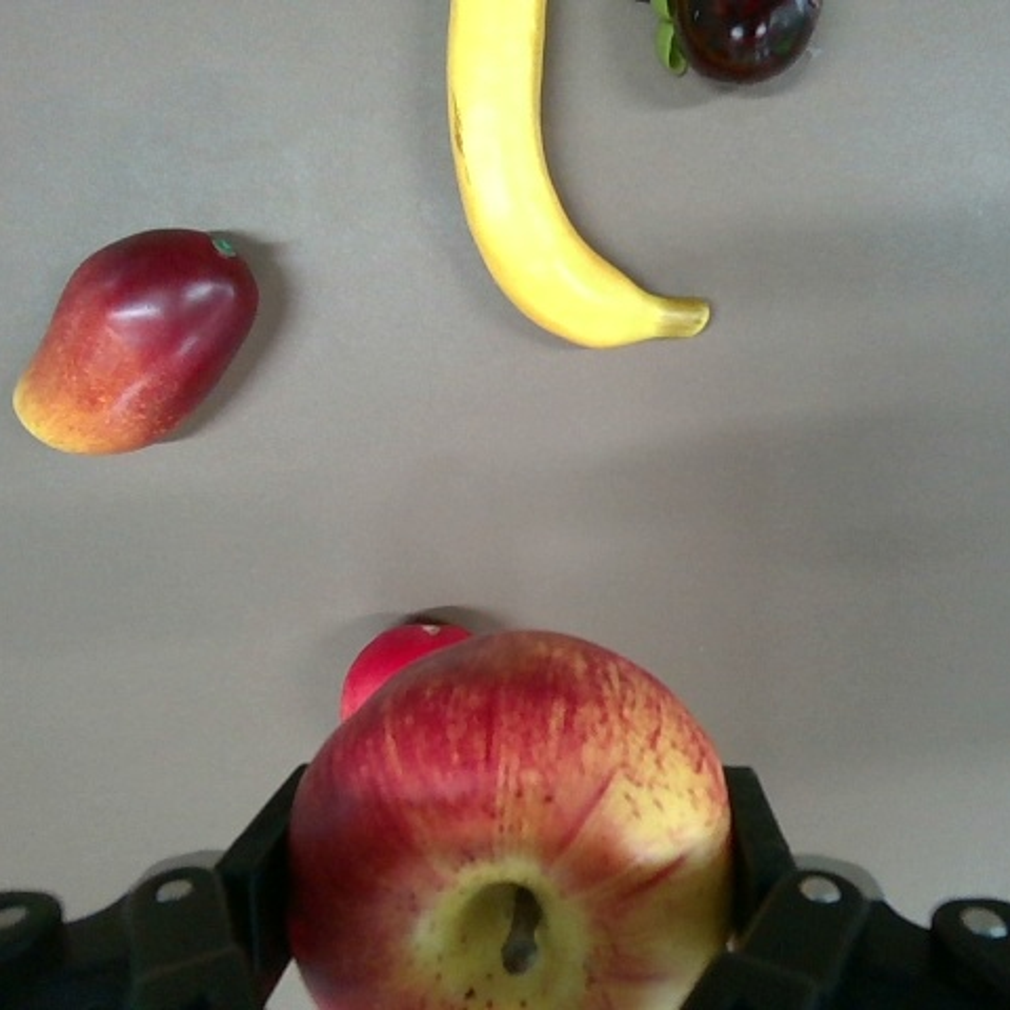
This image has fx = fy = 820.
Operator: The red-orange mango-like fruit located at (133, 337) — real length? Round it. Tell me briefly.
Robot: Best guess, 11 cm.
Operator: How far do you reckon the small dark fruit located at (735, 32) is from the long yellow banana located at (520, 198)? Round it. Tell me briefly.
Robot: approx 10 cm
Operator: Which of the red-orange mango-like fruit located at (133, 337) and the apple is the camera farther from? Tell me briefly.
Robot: Looks like the red-orange mango-like fruit.
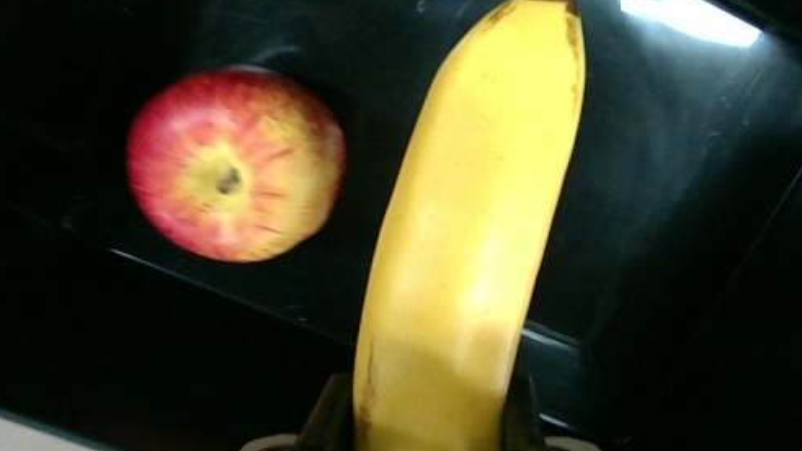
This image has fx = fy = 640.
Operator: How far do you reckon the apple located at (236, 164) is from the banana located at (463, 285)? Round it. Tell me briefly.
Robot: approx 12 cm
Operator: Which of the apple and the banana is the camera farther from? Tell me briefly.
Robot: Looks like the apple.
